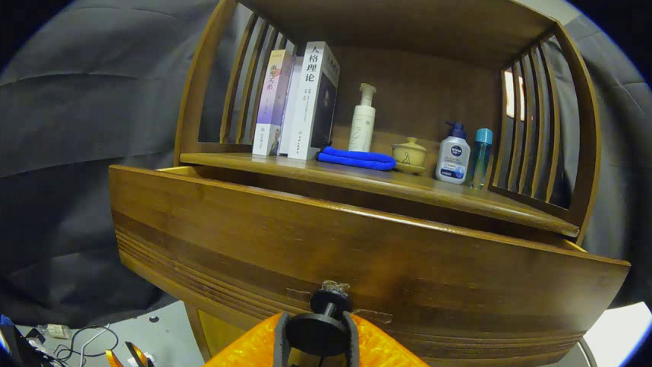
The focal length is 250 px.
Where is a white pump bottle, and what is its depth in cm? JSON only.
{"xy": [362, 128], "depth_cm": 44.3}
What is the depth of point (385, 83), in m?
0.49
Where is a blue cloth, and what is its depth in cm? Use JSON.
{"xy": [375, 161], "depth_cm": 40.8}
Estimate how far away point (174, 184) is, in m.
0.17
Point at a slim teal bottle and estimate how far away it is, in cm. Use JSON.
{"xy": [483, 136], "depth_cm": 39.0}
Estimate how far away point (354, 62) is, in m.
0.49
